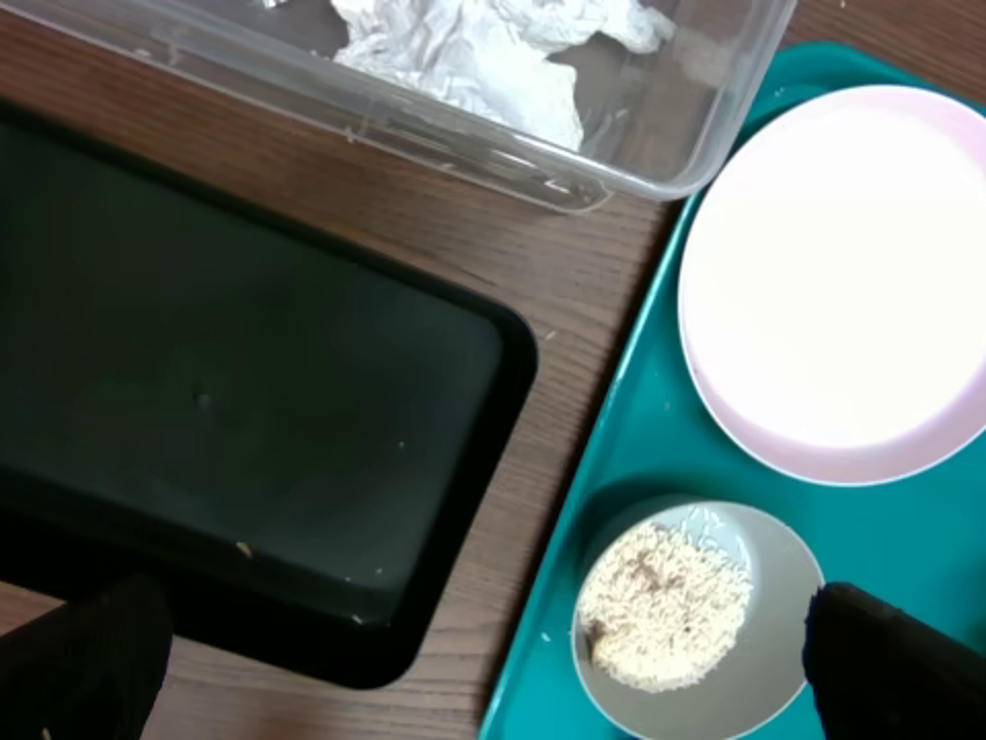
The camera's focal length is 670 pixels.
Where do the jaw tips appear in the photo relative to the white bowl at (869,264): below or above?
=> The jaw tips appear below the white bowl at (869,264) in the photo.
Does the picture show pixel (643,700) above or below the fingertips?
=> Pixel (643,700) appears below the fingertips in the picture.
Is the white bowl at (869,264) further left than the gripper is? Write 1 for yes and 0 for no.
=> 0
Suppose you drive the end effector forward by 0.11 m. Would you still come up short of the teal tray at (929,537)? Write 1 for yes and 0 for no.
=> 1
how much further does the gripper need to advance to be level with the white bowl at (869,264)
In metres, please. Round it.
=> Around 0.25 m forward.
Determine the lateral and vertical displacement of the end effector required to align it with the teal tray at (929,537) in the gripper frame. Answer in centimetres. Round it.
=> It's 24 cm to the right and 17 cm down in the gripper's frame.
